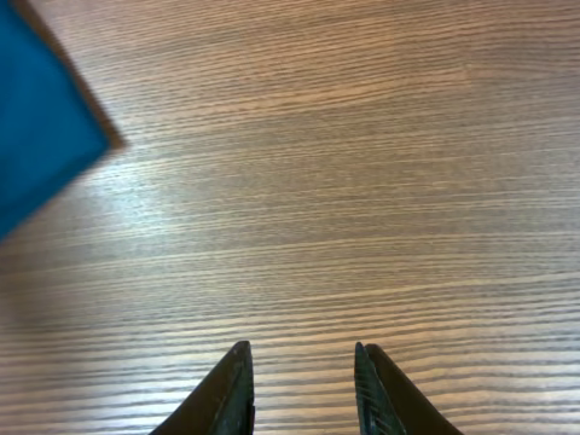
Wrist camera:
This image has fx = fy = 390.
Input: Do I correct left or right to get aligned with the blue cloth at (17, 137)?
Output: left
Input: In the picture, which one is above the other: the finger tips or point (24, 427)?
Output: the finger tips
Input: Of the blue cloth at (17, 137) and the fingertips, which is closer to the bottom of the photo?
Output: the fingertips
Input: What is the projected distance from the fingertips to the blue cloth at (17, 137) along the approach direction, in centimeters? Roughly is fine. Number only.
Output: 19
